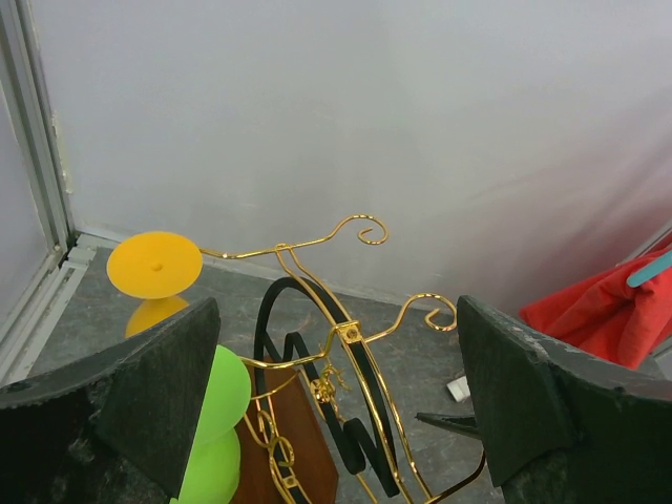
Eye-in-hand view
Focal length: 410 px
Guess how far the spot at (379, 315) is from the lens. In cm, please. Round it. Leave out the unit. 71
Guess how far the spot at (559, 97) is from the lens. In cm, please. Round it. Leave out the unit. 47
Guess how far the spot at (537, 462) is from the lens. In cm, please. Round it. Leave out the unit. 9
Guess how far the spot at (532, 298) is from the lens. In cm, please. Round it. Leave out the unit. 74
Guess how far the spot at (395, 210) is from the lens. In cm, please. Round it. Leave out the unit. 60
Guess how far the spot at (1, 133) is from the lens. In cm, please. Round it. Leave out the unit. 47
